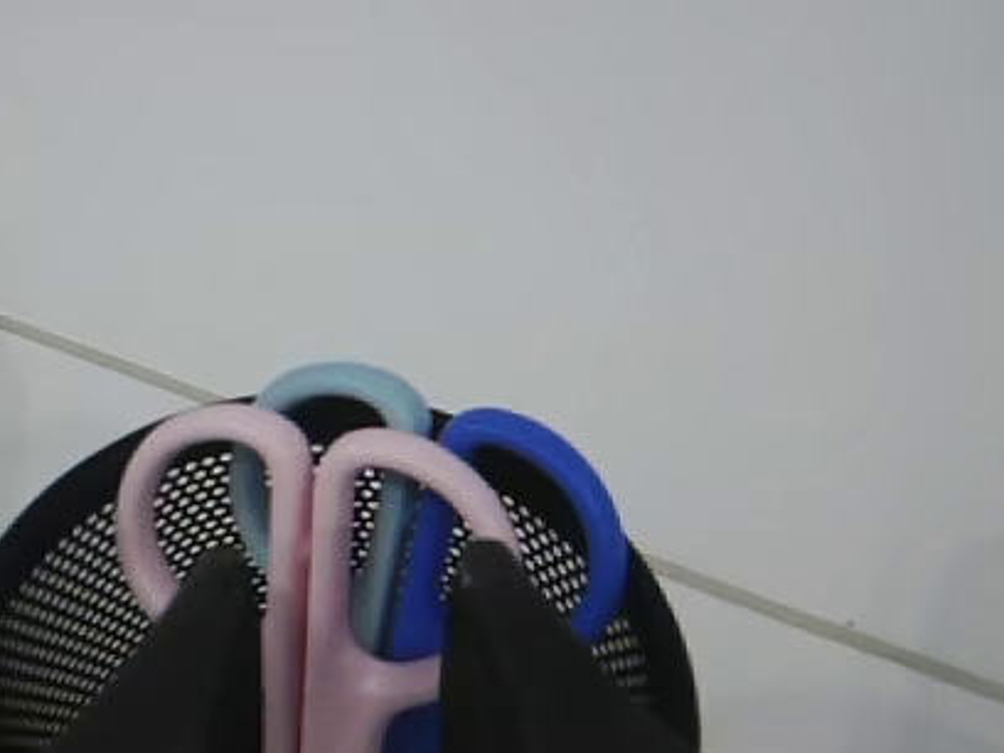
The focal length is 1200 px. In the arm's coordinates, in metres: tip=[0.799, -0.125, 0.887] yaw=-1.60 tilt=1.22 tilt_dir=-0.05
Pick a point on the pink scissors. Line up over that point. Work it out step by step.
Pink scissors: at (330, 697)
Where the gripper would land: (334, 672)
Gap right in the picture ~ 0.000 m
Gap up in the picture ~ -0.002 m
Picture right, in the arm's axes = (cos(yaw), sin(yaw)) = (cos(-1.60), sin(-1.60)) = (-0.029, -1.000)
Picture up, in the arm's axes = (-sin(yaw), cos(yaw)) = (1.000, -0.029)
Move = gap right * picture right + gap up * picture up = 0.000 * (-0.029, -1.000) + (-0.002) * (1.000, -0.029) = (-0.002, 0.000) m
Goal = tip + move = (0.799, -0.125) + (-0.002, 0.000) = (0.797, -0.125) m
Length of the move = sqrt((-0.002)**2 + 0.000**2) = 0.002 m
Lined up before moving (within 0.02 m)? 0.002 < 0.02, so yes
